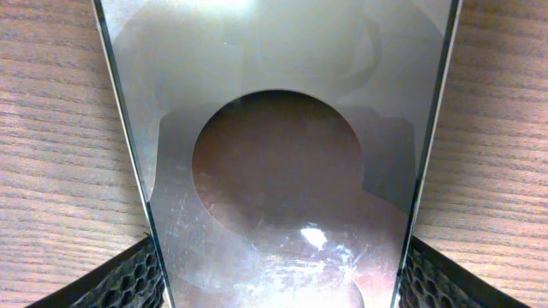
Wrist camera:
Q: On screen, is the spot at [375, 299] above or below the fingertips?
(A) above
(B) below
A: B
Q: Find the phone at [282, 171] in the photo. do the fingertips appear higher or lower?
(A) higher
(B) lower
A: B
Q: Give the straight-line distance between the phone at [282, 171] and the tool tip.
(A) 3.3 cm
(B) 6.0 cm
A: A
